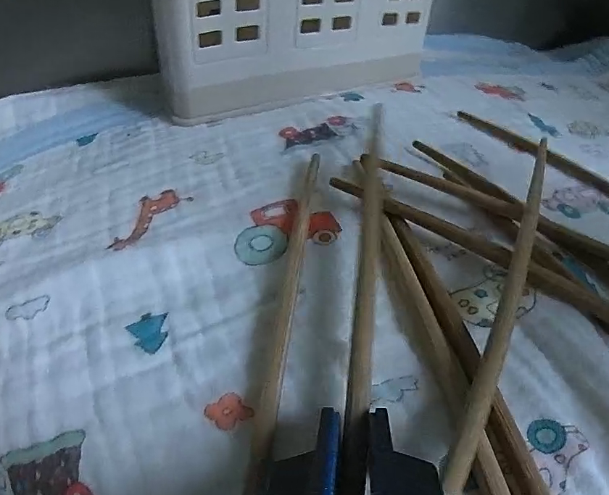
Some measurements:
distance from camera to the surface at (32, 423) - 12.3cm.
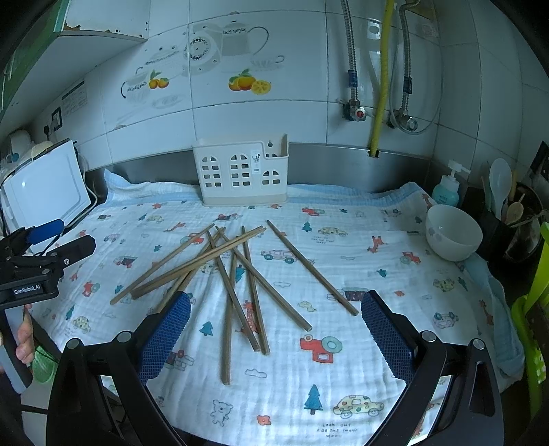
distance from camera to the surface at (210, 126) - 46.4cm.
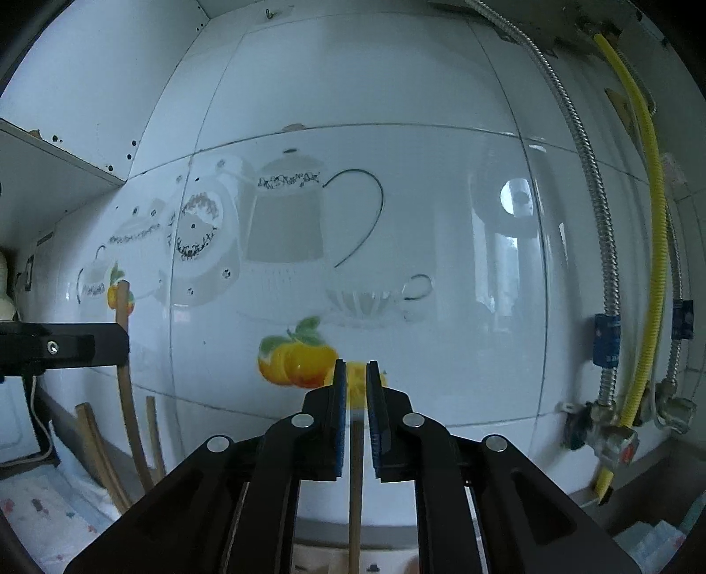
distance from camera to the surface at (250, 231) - 20.7cm.
